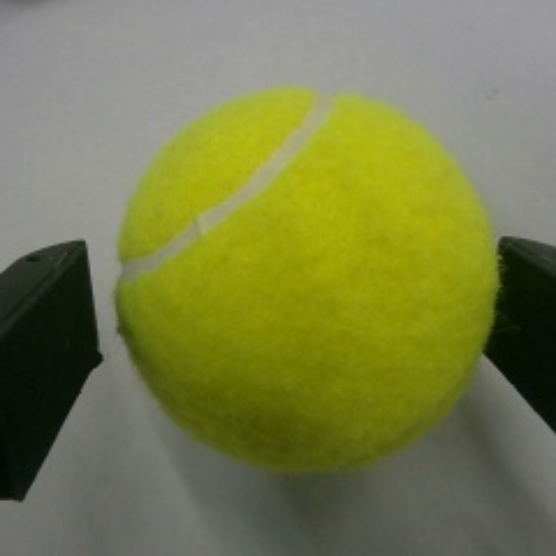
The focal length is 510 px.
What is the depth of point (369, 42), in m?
0.156
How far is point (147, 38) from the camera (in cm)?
17.0
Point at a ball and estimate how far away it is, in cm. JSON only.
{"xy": [306, 286], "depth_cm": 6.9}
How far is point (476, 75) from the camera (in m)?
0.147
